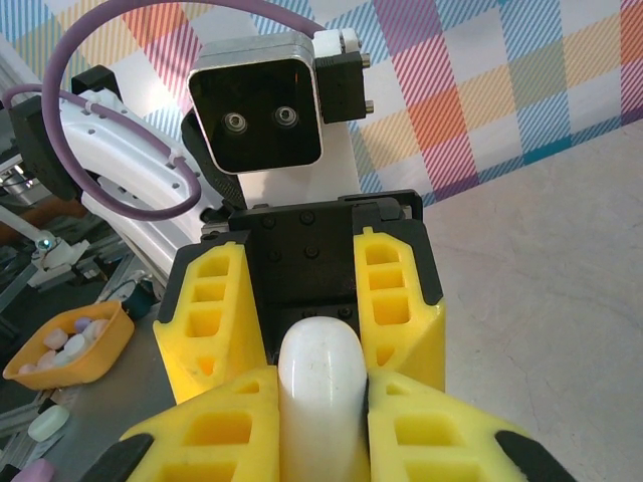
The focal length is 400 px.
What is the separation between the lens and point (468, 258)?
56.4cm

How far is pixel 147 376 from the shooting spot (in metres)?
0.666

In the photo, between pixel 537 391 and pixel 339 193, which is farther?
pixel 537 391

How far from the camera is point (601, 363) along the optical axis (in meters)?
0.380

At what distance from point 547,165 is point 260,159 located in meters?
0.657

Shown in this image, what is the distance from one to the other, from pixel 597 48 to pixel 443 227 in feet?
1.264

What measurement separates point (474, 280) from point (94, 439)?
0.609 meters

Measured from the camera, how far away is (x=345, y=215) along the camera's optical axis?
0.525ft

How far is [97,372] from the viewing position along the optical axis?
2.317 feet

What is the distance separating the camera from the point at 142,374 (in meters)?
0.677

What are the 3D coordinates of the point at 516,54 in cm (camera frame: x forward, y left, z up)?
(63.6, -32.5, 30.5)

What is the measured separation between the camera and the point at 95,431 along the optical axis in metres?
0.611

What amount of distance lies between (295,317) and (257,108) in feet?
0.289

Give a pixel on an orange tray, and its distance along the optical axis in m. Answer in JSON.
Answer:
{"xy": [113, 346], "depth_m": 0.726}

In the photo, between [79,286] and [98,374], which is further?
[79,286]

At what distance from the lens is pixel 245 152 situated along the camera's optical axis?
0.472ft

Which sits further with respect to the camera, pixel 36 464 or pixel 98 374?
pixel 98 374

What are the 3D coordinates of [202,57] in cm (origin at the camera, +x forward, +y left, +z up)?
(12.8, 3.7, 6.0)
